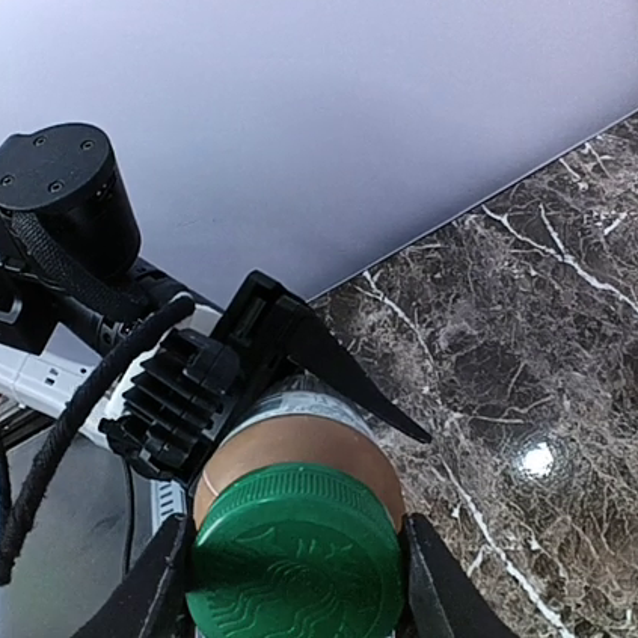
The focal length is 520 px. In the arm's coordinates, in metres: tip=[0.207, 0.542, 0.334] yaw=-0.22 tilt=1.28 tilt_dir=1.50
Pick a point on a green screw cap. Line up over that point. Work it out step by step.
Green screw cap: at (297, 558)
Spot straight below the gripper: (297, 539)
Offset right in the image ≈ 0.004 m
Offset up in the image ≈ -0.006 m
Image right, in the arm's axes = (cos(yaw), sin(yaw)) = (cos(-0.22), sin(-0.22)) = (0.976, -0.218)
Image up, in the arm's axes = (-sin(yaw), cos(yaw)) = (0.218, 0.976)
Move = offset right * image right + offset up * image up = 0.004 * (0.976, -0.218) + (-0.006) * (0.218, 0.976) = (0.003, -0.007) m
New position = tip + move = (0.207, 0.542) + (0.003, -0.007) = (0.210, 0.535) m
Distance to move = sqrt(0.003^2 + (-0.007)^2) = 0.008 m
Lined up to begin with (within 0.02 m)? 0.008 < 0.02, so yes
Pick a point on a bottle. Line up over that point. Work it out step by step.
Bottle: at (297, 513)
Spot straight below the gripper: (297, 539)
Offset right in the image ≈ 0.007 m
Offset up in the image ≈ 0.001 m
Image right, in the arm's axes = (cos(yaw), sin(yaw)) = (cos(-0.22), sin(-0.22)) = (0.976, -0.218)
Image up, in the arm's axes = (-sin(yaw), cos(yaw)) = (0.218, 0.976)
Move = offset right * image right + offset up * image up = 0.007 * (0.976, -0.218) + 0.001 * (0.218, 0.976) = (0.007, -0.001) m
New position = tip + move = (0.207, 0.542) + (0.007, -0.001) = (0.214, 0.541) m
Distance to move = sqrt(0.007^2 + (-0.001)^2) = 0.007 m
Lined up to begin with (within 0.02 m)? 0.007 < 0.02, so yes
